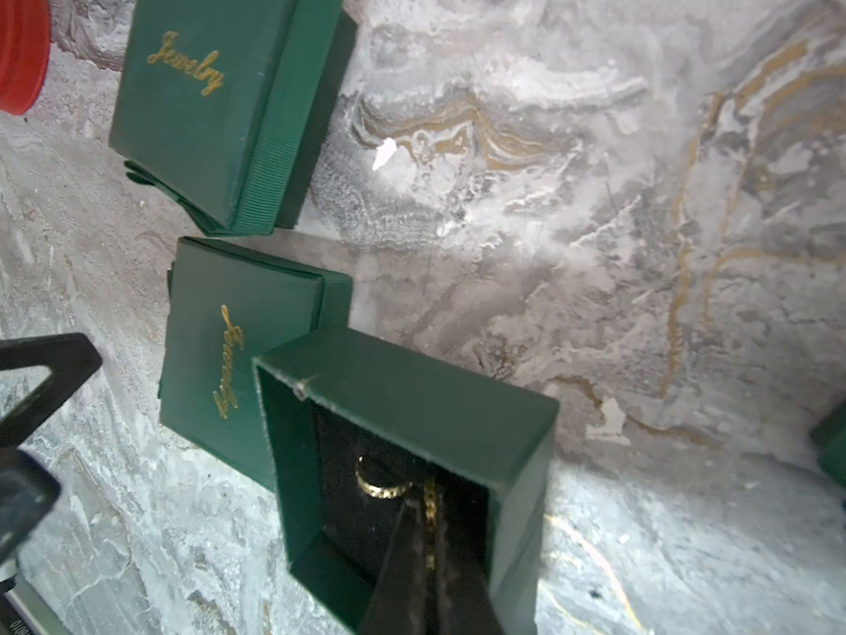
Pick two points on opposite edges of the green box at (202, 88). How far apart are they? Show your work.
Real size ≈ 8.6 cm
Edge pixels: (122, 72), (331, 114)
Apparent size = √((331 - 122)² + (114 - 72)²) = 213 px
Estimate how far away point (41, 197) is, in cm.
25.9
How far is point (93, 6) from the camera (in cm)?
22.5
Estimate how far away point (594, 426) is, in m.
0.119
